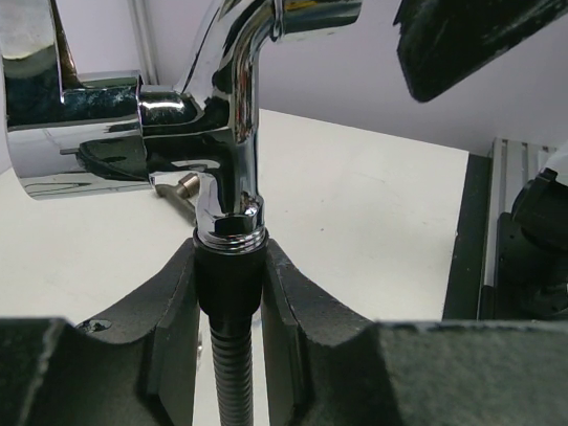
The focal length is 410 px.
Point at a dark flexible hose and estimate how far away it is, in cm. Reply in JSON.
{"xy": [232, 345], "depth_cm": 12.7}
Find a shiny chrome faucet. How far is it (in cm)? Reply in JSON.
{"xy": [85, 133], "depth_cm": 8.7}
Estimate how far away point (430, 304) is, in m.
0.46
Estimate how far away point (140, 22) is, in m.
0.88
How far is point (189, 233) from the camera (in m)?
0.57
